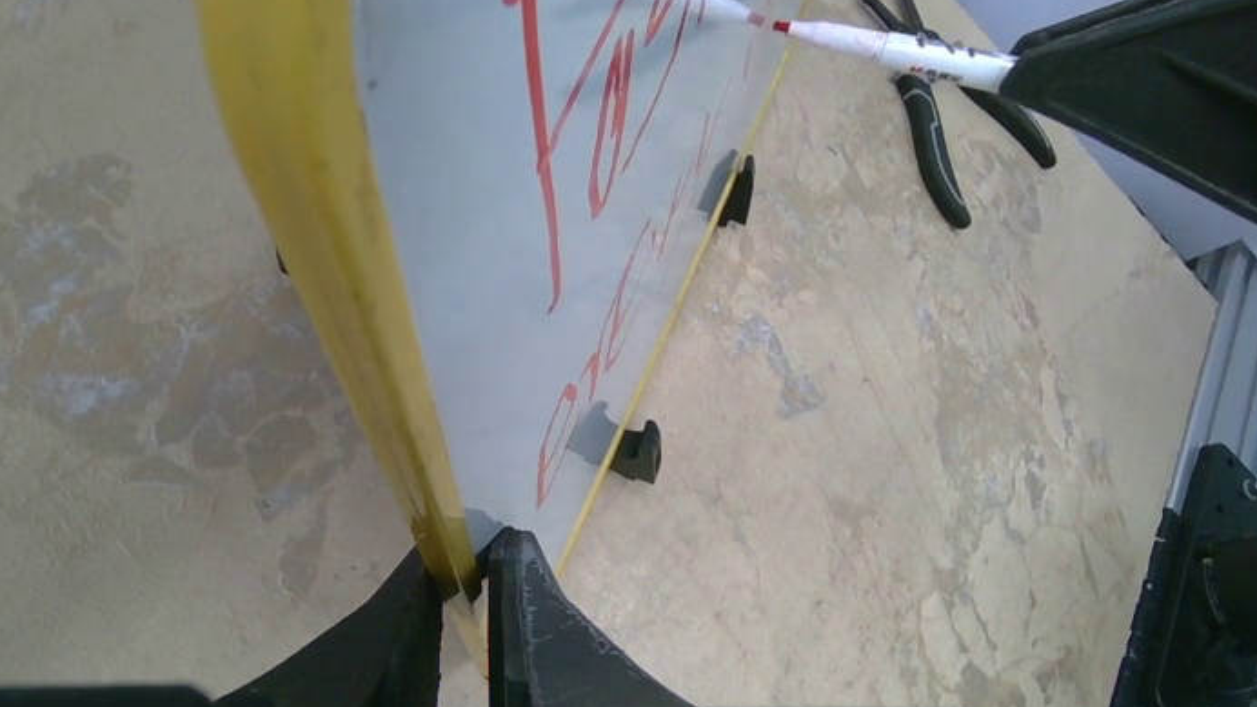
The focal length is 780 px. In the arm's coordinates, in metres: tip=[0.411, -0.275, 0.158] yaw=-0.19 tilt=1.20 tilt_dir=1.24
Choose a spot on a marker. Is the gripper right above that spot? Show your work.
Marker: pixel (981, 73)
Spot straight below the gripper: (479, 545)
Error right in the image ≈ 0.147 m
Error up in the image ≈ 0.146 m
Image right, in the arm's axes = (cos(yaw), sin(yaw)) = (cos(-0.19), sin(-0.19)) = (0.982, -0.189)
Image up, in the arm's axes = (-sin(yaw), cos(yaw)) = (0.189, 0.982)
Move = error right × image right + error up × image up = 0.147 × (0.982, -0.189) + 0.146 × (0.189, 0.982) = (0.172, 0.116) m
Target = tip + move = (0.411, -0.275) + (0.172, 0.116) = (0.583, -0.159) m
Length of the move = √(0.172² + 0.116²) = 0.207 m
Lined up (within 0.02 m)? 0.207 ≥ 0.02, so no
